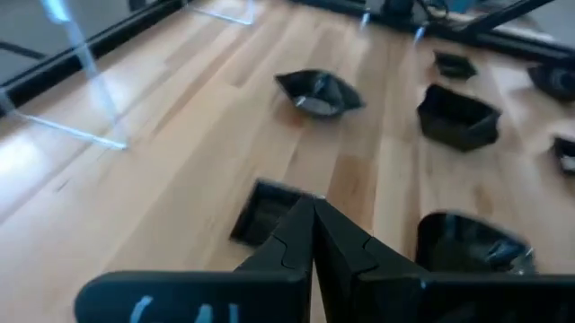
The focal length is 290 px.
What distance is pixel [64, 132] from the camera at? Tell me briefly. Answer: The range from the camera to pixel [64, 132] is 283 mm.
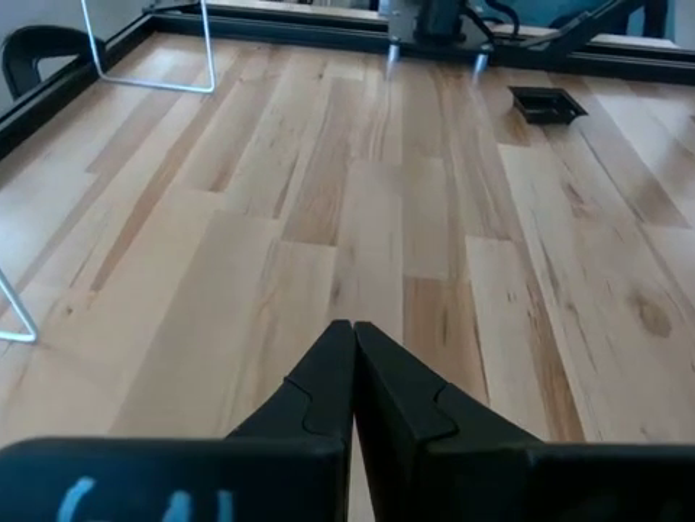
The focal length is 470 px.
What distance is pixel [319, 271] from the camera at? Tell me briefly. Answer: The range from the camera to pixel [319, 271] is 304 mm.
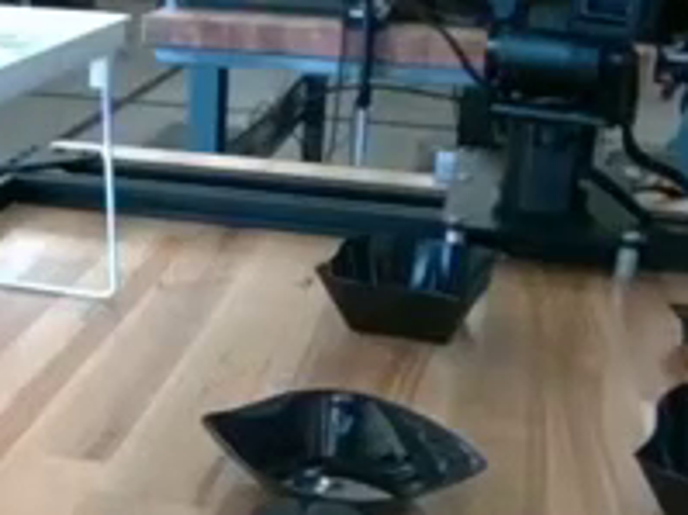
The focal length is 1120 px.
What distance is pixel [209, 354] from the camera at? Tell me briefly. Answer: The range from the camera to pixel [209, 354] is 580 mm.
